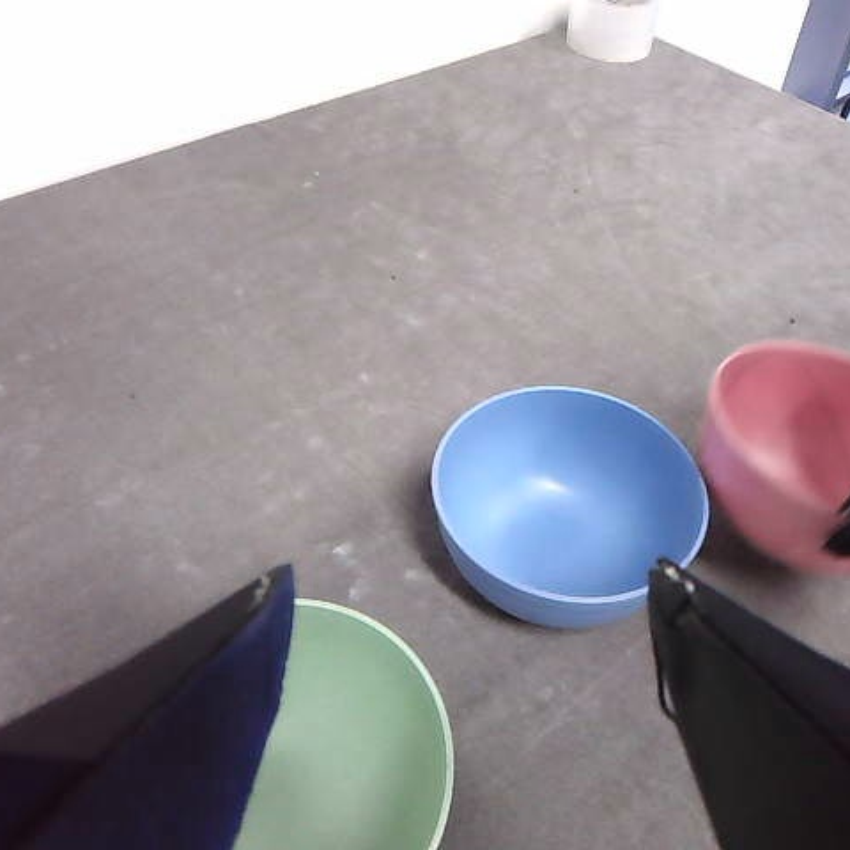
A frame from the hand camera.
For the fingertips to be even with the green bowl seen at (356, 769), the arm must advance 0.19 meters.
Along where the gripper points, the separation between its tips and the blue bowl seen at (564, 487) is 0.35 meters.
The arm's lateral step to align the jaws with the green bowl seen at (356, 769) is 0.06 meters left.
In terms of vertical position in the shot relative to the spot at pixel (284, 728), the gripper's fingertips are further up.
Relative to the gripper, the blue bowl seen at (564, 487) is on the right.
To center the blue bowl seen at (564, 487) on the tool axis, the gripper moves 0.06 meters right and 0.14 meters down.
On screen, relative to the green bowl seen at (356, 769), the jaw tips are higher.
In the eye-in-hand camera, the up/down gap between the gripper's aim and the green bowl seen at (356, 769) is 0.21 meters down.
